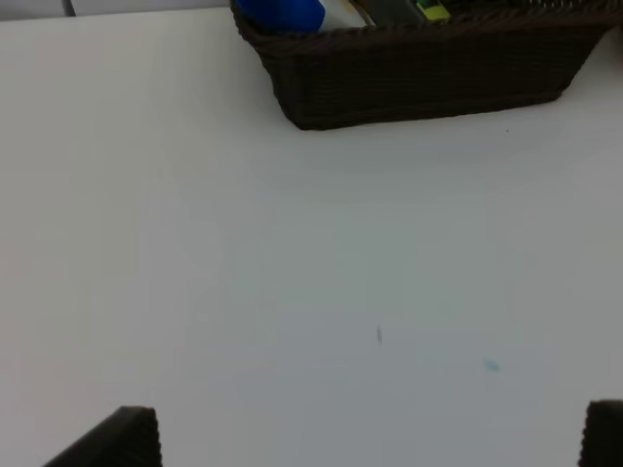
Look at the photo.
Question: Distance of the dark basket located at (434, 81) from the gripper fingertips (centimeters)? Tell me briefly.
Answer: Roughly 42.8 cm.

